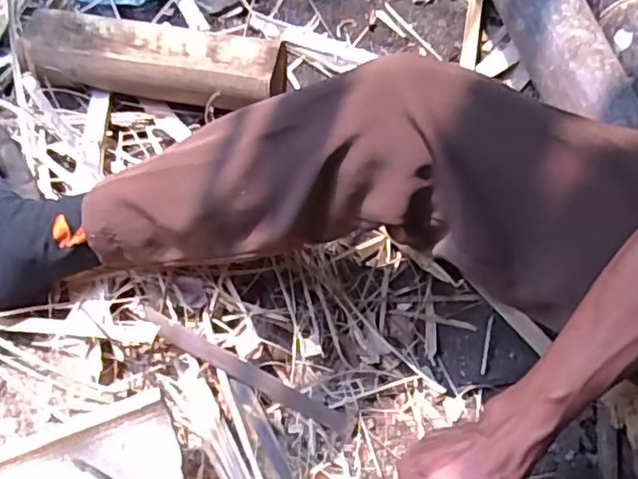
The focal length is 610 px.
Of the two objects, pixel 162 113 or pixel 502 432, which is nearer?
pixel 502 432

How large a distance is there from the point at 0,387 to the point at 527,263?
20.18 inches

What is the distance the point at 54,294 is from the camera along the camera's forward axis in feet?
2.056

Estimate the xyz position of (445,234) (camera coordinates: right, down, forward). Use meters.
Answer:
(0.101, -0.004, 0.482)

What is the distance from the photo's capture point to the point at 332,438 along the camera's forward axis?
23.72 inches

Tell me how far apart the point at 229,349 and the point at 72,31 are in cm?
39.2

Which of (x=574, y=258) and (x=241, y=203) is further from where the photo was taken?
(x=241, y=203)

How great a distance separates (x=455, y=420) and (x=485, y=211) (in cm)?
27.7

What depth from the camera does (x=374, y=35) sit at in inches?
31.22

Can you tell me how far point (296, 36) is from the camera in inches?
31.08

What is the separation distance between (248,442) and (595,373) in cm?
32.1

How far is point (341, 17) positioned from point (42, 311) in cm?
50.8

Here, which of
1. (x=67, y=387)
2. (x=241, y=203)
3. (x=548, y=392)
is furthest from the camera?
(x=67, y=387)

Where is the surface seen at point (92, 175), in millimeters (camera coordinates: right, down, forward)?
(-231, -66, 640)

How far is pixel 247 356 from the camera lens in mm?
612

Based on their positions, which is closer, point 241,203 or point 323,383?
point 241,203

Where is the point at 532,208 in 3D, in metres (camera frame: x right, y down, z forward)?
(0.155, -0.023, 0.431)

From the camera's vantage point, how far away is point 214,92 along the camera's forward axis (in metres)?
0.673

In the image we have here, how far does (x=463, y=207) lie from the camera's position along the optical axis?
0.435 m

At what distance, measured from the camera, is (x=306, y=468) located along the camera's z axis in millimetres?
581

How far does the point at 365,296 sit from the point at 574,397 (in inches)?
10.87

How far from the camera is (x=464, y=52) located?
772mm

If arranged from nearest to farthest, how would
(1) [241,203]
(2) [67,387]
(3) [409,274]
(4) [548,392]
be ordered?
1. (4) [548,392]
2. (1) [241,203]
3. (2) [67,387]
4. (3) [409,274]
